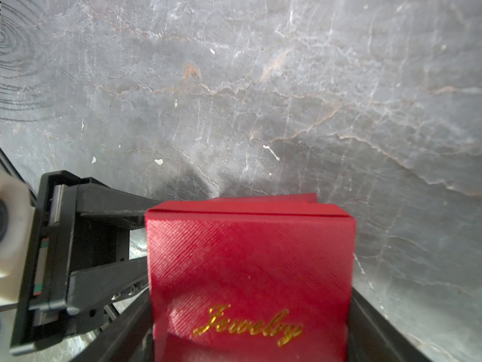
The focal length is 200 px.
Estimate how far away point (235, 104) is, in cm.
15.6
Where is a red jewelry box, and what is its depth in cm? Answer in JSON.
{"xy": [228, 245], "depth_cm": 7.6}
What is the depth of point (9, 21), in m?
0.347
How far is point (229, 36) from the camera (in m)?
0.154
